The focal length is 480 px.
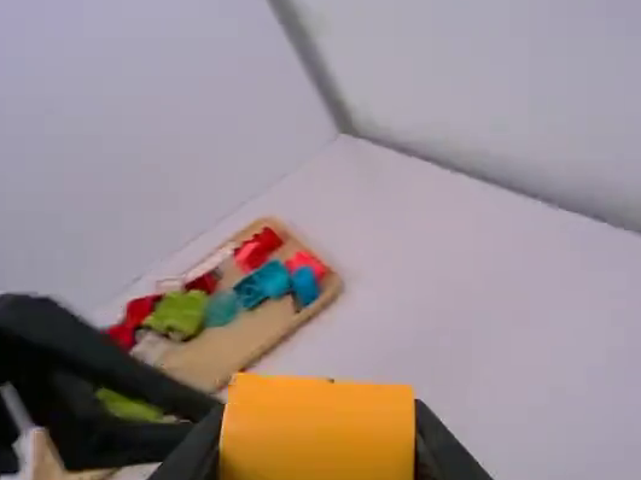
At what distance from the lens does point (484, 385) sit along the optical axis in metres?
0.33

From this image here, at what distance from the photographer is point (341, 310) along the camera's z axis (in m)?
0.47

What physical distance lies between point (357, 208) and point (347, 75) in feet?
0.80

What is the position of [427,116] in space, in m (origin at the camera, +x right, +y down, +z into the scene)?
(0.133, -0.153, 0.593)

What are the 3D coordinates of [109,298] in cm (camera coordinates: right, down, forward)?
(-34.7, 9.6, 77.0)

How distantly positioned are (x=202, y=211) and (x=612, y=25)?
624mm

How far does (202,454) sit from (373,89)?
2.191ft

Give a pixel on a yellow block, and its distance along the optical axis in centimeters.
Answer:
[315, 457], 7.6 centimeters

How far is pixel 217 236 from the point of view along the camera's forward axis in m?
0.77

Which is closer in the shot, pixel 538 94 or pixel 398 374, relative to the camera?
pixel 398 374

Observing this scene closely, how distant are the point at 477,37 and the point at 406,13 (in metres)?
0.10

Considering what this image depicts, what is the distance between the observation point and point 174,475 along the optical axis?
6.4cm

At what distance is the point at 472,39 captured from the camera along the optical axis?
43.8cm

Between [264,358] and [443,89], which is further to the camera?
[443,89]

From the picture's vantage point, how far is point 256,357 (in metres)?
0.47

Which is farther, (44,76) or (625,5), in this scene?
(44,76)

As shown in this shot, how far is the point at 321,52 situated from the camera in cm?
76.4

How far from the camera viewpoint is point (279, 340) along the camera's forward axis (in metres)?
0.47
